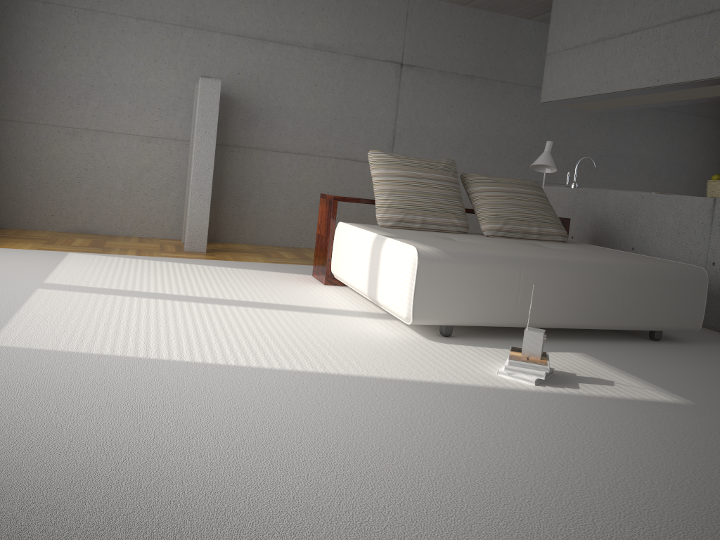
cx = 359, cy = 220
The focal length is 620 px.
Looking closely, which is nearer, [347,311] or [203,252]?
[347,311]

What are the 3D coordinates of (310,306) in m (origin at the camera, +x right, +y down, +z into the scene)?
(-0.33, 0.57, 4.10)

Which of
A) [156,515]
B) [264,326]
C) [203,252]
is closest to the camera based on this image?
[156,515]

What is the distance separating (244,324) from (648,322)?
256 centimetres

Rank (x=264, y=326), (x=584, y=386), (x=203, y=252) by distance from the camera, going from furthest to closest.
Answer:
(x=203, y=252) > (x=264, y=326) > (x=584, y=386)

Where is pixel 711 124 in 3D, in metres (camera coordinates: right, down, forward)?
(5.17, -1.41, 9.13)

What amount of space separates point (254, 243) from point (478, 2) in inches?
155

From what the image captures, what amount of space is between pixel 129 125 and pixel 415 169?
3.39 metres

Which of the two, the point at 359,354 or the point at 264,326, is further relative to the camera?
the point at 264,326

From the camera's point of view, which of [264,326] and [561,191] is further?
[561,191]

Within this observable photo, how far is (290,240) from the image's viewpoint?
729 centimetres

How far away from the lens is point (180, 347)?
2.88 metres

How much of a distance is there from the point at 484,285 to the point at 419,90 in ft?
14.7

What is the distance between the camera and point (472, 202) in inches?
203

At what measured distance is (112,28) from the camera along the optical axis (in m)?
6.47

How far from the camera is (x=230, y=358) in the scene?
2793mm

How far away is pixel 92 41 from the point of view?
253 inches

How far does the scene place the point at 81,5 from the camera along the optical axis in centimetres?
636

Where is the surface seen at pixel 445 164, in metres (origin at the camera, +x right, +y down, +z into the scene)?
(0.71, -0.46, 5.14)

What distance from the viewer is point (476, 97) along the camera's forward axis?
7.88 m

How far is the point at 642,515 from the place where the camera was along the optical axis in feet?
5.77

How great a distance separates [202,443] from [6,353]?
117 cm

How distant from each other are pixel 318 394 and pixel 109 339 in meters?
1.10
